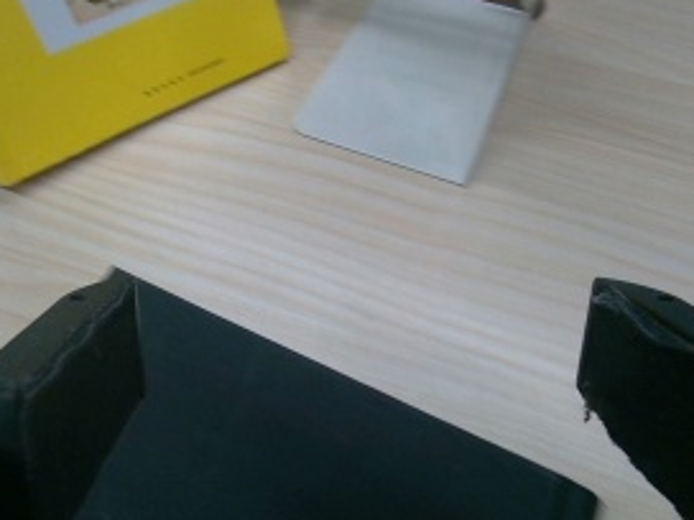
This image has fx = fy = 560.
Say how much deeper point x=401, y=62 sits than point x=465, y=444. I need it in centimeters. Digits only.
13.5
Find the distance between the yellow book seen at x=93, y=65 and the camera. I need it in centimeters. Digits only.
22.5
